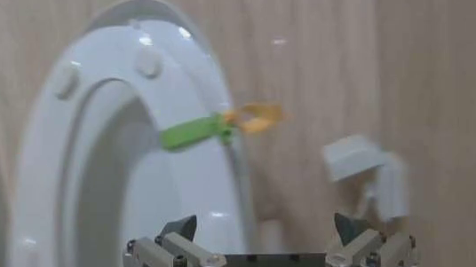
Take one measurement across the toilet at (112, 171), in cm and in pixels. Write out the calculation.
Real size ≈ 34.4 cm
Edge pixels: (18, 171), (246, 171)
Apparent size = 246 - 18 = 228 px
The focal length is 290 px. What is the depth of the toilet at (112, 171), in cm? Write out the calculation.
Distance from the camera = focal length × real size / apparent size = 290 × 34.4 / 228 = 43.8 cm
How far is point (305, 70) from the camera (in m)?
0.720
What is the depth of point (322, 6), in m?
0.698
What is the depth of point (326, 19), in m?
0.701
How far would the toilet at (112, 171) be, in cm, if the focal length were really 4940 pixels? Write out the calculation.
Distance from the camera = focal length × real size / apparent size = 4940 × 34.4 / 228 = 745.3 cm
